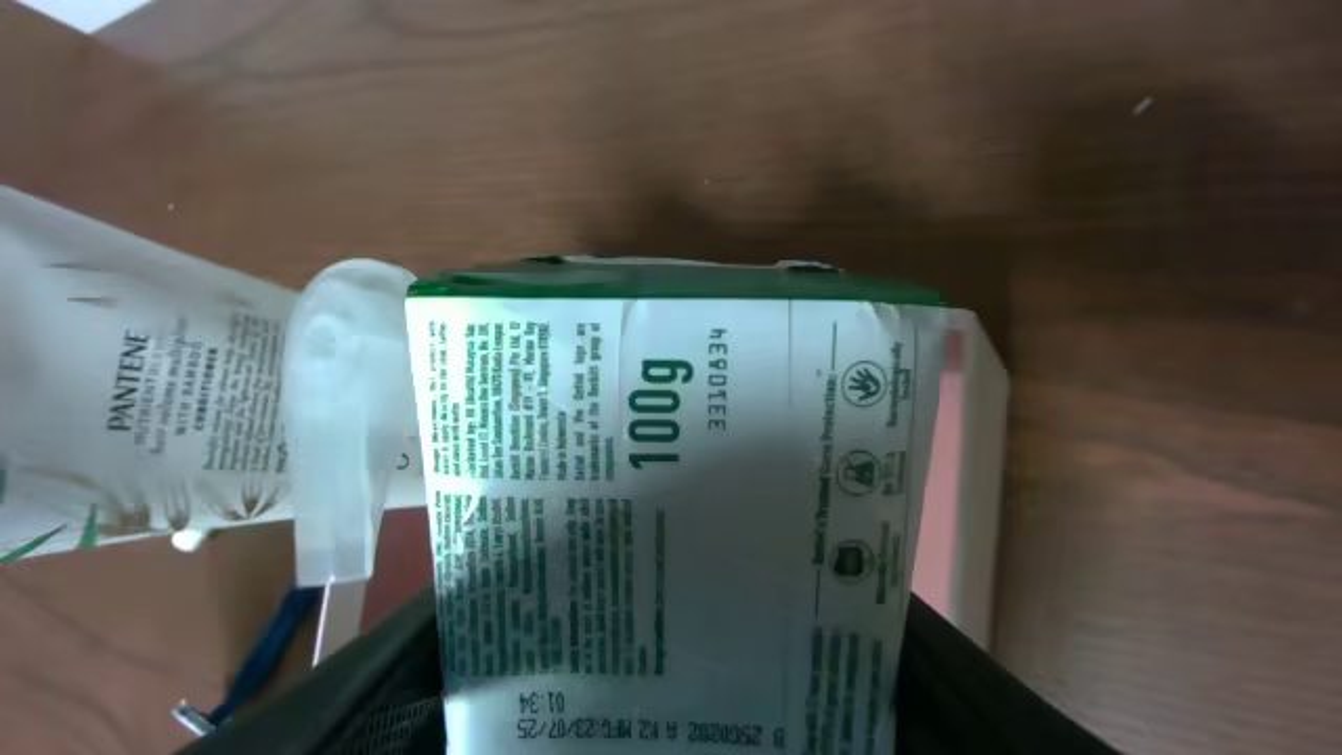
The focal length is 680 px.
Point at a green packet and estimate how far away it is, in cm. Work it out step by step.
Pixel: (678, 410)
Endpoints: (431, 507), (922, 504)
Size in pixels = sqrt((922 - 431)^2 + (507 - 504)^2) = 491 px
True size ≈ 5.0 cm
Distance = focal length * true size / size in pixels = 680 * 5.0 / 491 = 6.9 cm
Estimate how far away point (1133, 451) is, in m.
0.193
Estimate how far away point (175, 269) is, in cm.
15.1
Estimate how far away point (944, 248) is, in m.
0.228
